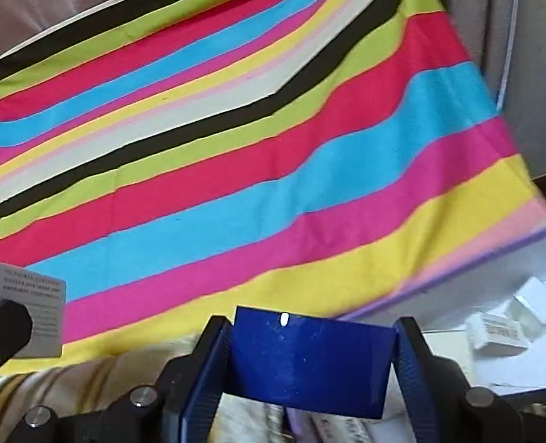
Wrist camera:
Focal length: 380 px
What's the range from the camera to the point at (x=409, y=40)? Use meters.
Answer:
0.318 metres.
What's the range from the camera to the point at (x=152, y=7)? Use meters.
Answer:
0.586 metres.
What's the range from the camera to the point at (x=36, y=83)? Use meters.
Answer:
0.604 metres.
